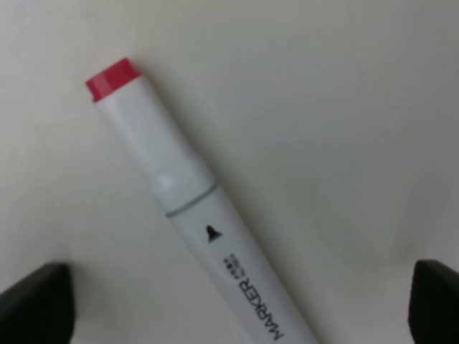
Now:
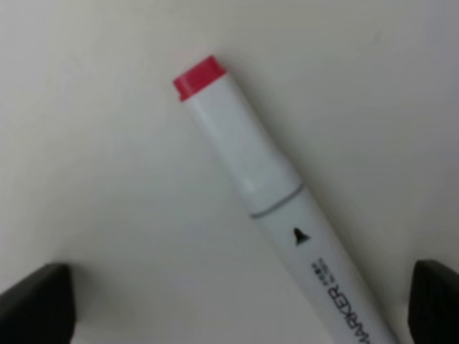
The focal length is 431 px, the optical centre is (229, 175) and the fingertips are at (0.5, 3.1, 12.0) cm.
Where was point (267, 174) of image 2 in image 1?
[180, 173]
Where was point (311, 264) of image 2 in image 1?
[223, 259]
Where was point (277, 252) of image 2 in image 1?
[191, 249]
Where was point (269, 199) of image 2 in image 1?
[182, 198]
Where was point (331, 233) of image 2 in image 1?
[243, 230]
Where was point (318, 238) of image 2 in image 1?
[231, 235]
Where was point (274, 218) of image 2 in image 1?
[187, 217]
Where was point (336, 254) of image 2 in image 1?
[248, 250]
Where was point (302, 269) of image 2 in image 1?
[214, 265]
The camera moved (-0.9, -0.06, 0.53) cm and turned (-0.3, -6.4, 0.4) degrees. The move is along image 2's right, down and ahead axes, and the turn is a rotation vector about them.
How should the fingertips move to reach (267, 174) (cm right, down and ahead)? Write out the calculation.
In image 1: (180, 173)
Lens distortion: small
With the camera's turn undone = (180, 173) rotated by (0.3, 6.4, -0.4) degrees = (228, 171)
Shift in x = 228 - 267 = -39 px
Pixels from centre = 228 - 229 = -1 px
Depth = (focal length * move right - pixels from centre * move ahead) / shift = (431 * (-0.9) - (-1) * 0.53) / (-39) = (-387.9 - (-0.53)) / (-39) = -387.37 / (-39) = 9.9 cm
Right of the camera = (x - centre x) * depth / focal length = (267 - 229) * 9.9 / 431 = 0.9 cm
Down from the camera = (y - centre y) * depth / focal length = (174 - 175) * 9.9 / 431 = 0.0 cm
Offset = (right, down, depth) - fingertips = (0.9, 0.0, 9.9) - (0.5, 3.1, 12.0) = (0.4, -3.1, -2.1) cm
If I closed now, would that point be between the fingertips? no
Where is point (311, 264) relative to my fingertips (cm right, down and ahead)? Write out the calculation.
In image 1: (223, 259)
Lens distortion: small
With the camera's turn undone = (223, 259) rotated by (0.3, 6.4, -0.4) degrees = (272, 257)
Shift in x = 272 - 311 = -39 px
Pixels from centre = 272 - 229 = 43 px
Depth = (focal length * move right - pixels from centre * move ahead) / shift = (431 * (-0.9) - 43 * 0.53) / (-39) = (-387.9 - 22.79) / (-39) = -410.69 / (-39) = 10.5 cm
Right of the camera = (x - centre x) * depth / focal length = (311 - 229) * 10.5 / 431 = 2.0 cm
Down from the camera = (y - centre y) * depth / focal length = (264 - 175) * 10.5 / 431 = 2.2 cm
Offset = (right, down, depth) - fingertips = (2.0, 2.2, 10.5) - (0.5, 3.1, 12.0) = (1.5, -0.9, -1.5) cm
If I closed now, would that point be between the fingertips? maybe
